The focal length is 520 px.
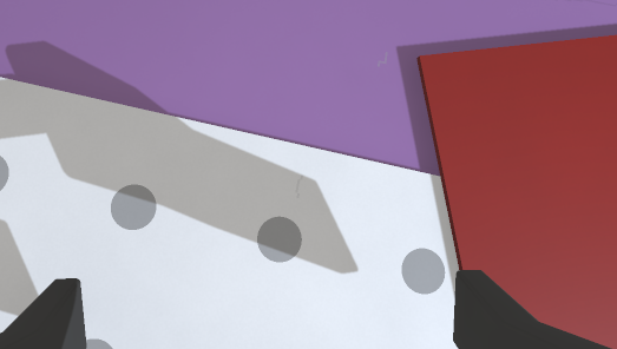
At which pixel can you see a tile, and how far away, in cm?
(601, 186), 17.9 cm

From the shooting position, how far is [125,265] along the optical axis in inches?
5.98

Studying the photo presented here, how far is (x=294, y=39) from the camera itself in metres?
0.17

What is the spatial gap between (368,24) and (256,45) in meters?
0.04

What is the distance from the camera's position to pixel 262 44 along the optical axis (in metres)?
0.17

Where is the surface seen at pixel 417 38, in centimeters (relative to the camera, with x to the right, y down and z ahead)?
(3.7, -4.7, 17.9)

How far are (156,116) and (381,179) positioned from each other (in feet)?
0.24

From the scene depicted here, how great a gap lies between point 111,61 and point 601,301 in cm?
17.2

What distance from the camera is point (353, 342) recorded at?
16.2 cm

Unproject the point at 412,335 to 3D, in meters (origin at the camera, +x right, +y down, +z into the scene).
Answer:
(0.031, 0.048, 0.165)

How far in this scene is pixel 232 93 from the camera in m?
0.17

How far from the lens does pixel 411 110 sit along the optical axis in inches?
6.92

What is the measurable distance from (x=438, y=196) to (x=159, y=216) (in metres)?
0.09

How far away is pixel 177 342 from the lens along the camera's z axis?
0.15 m

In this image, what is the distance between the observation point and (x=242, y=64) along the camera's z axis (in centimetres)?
16.7
